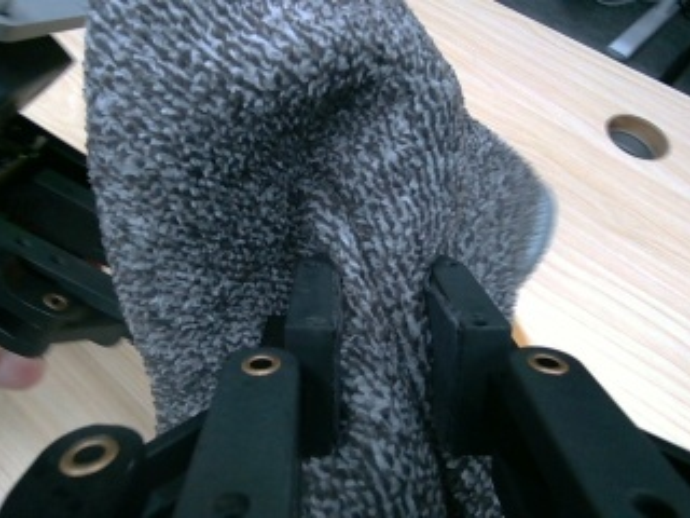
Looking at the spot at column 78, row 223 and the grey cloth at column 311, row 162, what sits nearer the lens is the grey cloth at column 311, row 162.
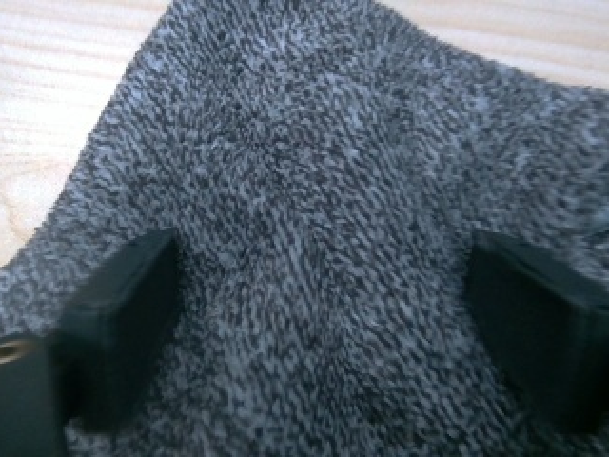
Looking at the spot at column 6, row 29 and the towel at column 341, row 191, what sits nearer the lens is the towel at column 341, row 191.
